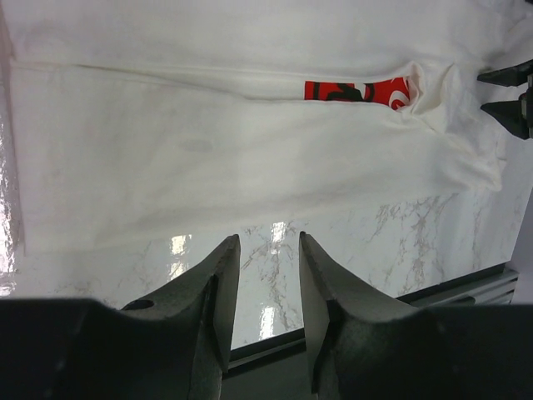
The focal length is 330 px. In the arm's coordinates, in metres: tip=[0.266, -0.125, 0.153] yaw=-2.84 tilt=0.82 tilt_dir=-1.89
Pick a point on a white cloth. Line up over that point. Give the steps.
White cloth: at (130, 156)
Spot straight below the gripper: (177, 189)
Error right in the image ≈ -0.033 m
Error up in the image ≈ 0.029 m
Image right, in the arm's axes = (cos(yaw), sin(yaw)) = (cos(-2.84), sin(-2.84)) = (-0.955, -0.297)
Image up, in the arm's axes = (-sin(yaw), cos(yaw)) = (0.297, -0.955)
Move = error right * image right + error up * image up = -0.033 * (-0.955, -0.297) + 0.029 * (0.297, -0.955) = (0.040, -0.018) m
Target = tip + move = (0.266, -0.125) + (0.040, -0.018) = (0.306, -0.143) m
Length of the move = sqrt(0.040^2 + (-0.018)^2) = 0.044 m
Lined up to begin with (within 0.02 m)? 0.044 >= 0.02, so no
